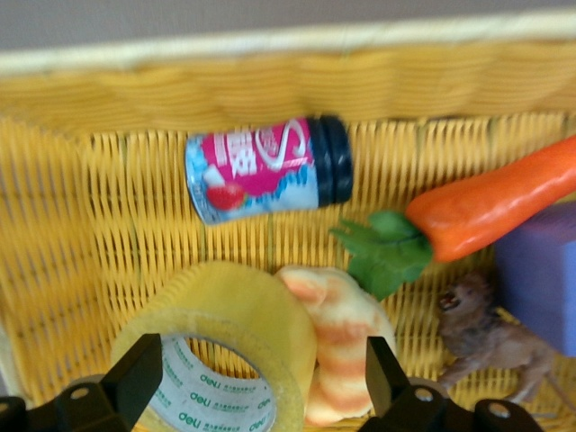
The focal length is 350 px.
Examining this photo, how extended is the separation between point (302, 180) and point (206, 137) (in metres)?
0.05

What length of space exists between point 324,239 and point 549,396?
0.20 meters

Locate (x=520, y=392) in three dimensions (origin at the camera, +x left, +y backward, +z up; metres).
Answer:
(-0.149, -0.223, -0.113)

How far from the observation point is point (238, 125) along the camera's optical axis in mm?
199

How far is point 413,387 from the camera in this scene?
0.11 meters

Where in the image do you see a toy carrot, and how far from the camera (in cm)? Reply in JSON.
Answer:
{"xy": [494, 207], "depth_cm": 17.9}

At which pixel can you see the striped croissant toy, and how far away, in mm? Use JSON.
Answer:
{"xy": [341, 346], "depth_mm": 204}

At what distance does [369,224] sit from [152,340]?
0.14 meters

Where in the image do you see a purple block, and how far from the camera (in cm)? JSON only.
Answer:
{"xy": [544, 270], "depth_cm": 17.9}

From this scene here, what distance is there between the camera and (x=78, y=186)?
0.21 m

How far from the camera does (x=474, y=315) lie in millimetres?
204

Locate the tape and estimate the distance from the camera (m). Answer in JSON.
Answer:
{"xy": [224, 333], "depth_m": 0.168}

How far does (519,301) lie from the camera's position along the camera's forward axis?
7.92 inches

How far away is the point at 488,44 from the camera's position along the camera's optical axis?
136 millimetres

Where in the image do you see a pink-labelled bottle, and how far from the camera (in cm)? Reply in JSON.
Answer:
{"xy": [270, 171], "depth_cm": 16.4}

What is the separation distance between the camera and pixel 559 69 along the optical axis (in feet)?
0.51

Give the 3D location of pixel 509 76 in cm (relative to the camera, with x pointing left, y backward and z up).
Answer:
(-10.2, -16.0, 6.5)

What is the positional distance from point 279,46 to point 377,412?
0.471 feet

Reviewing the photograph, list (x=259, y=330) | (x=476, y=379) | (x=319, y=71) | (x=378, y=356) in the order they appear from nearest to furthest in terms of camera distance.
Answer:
1. (x=378, y=356)
2. (x=319, y=71)
3. (x=259, y=330)
4. (x=476, y=379)

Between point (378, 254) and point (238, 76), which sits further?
point (378, 254)

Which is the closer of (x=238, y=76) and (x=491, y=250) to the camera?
(x=238, y=76)

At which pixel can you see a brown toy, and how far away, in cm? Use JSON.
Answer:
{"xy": [490, 346], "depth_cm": 20.9}

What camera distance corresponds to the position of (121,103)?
16.8 centimetres
